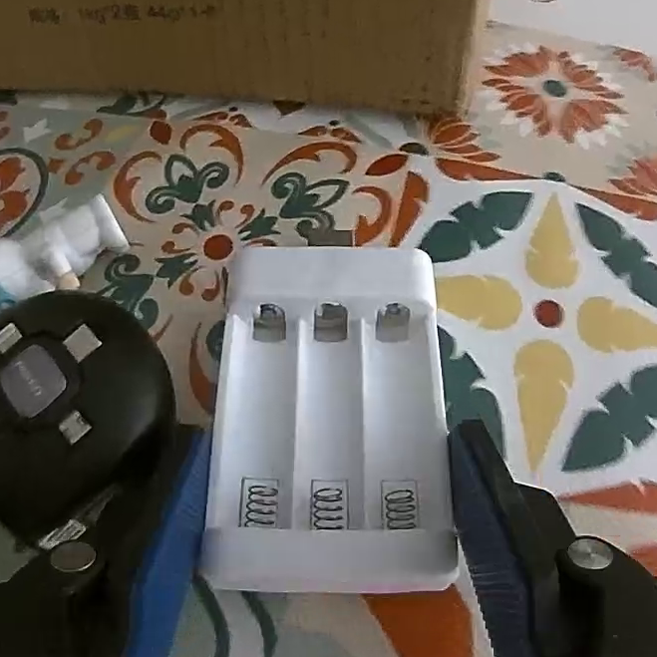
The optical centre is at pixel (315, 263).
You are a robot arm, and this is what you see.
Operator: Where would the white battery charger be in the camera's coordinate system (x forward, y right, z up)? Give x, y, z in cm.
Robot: (13.0, 0.1, -2.4)
